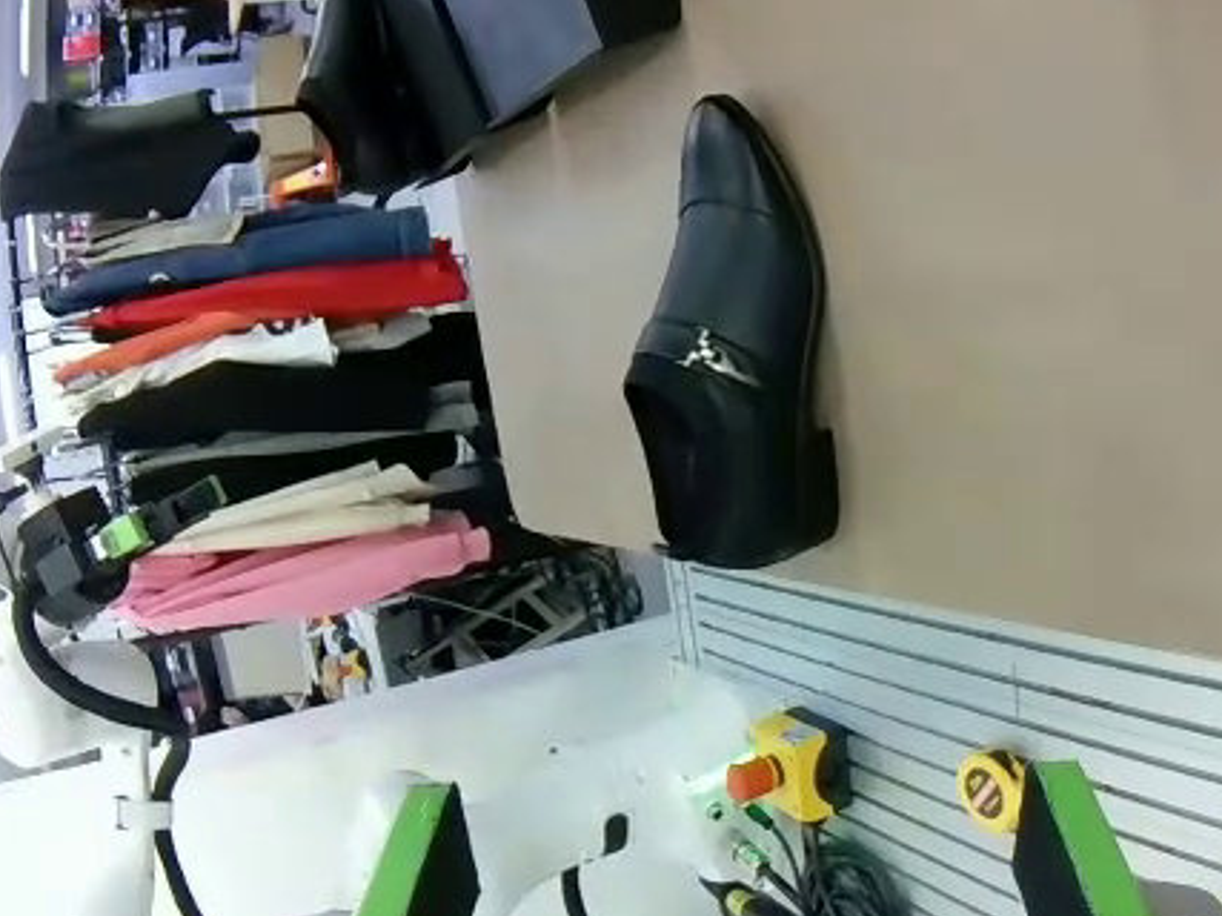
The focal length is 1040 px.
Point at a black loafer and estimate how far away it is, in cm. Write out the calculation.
Pixel: (722, 364)
Endpoints: (708, 99), (740, 567)
Size in pixels = sqrt((740 - 708)^2 + (567 - 99)^2) = 469 px
True size ≈ 26.9 cm
Distance from the camera = focal length * true size / size in pixels = 1040 * 26.9 / 469 = 59.7 cm
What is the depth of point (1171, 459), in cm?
39.8
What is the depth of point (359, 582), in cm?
189.6
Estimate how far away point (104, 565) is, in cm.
67.6
